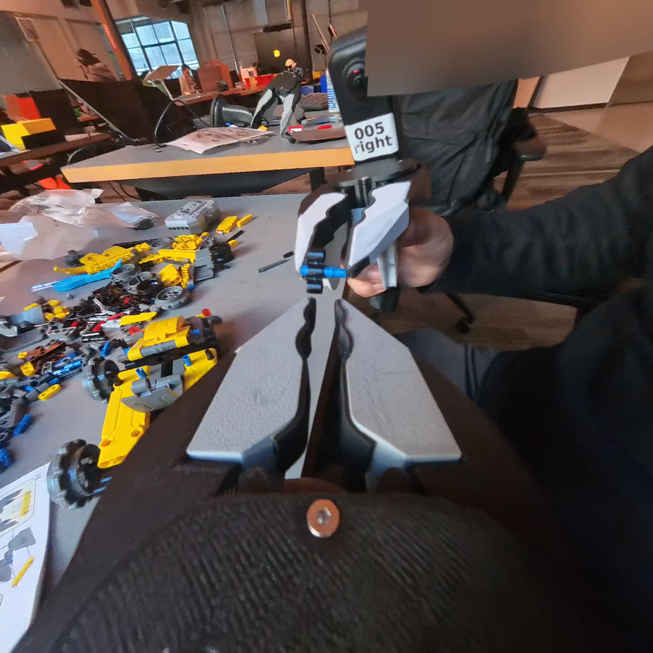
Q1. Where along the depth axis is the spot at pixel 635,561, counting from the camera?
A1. about 4.9 inches

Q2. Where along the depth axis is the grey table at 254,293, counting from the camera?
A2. about 13.3 inches

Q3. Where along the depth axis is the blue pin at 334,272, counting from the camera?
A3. about 5.6 inches

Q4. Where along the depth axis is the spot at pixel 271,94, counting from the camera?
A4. about 28.7 inches

